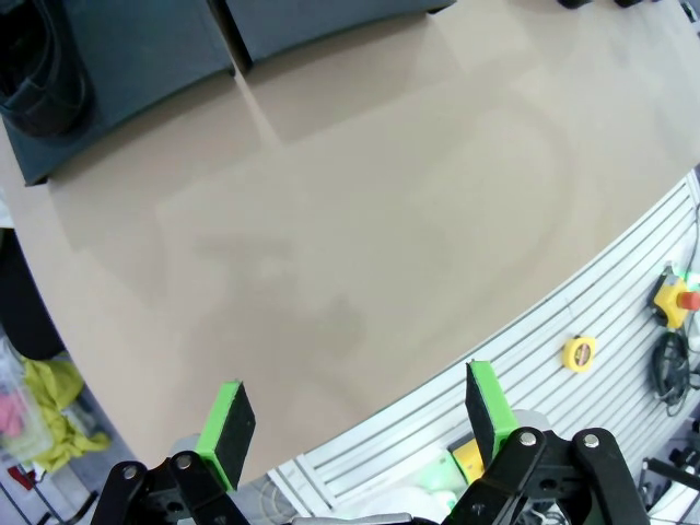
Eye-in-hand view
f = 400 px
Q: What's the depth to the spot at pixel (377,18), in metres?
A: 0.312
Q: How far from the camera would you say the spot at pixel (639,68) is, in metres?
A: 0.454
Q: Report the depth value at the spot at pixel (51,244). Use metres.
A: 0.317
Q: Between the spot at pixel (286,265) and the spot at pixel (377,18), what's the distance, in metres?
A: 0.247
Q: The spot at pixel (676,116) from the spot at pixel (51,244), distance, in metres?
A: 0.896
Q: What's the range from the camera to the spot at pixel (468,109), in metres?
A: 0.396
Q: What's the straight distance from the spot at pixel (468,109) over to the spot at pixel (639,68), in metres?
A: 0.366
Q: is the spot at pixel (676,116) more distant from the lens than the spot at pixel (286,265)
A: yes
